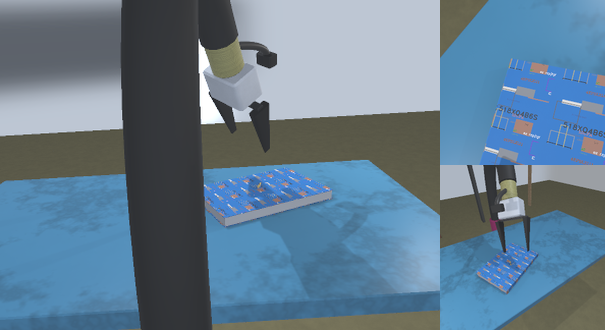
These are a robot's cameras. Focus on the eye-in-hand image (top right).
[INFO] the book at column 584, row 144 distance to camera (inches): 9.1
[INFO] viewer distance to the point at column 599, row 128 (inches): 9.2
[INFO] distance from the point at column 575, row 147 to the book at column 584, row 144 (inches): 0.3
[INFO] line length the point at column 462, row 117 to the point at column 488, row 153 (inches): 2.1
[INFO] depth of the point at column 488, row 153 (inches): 9.4
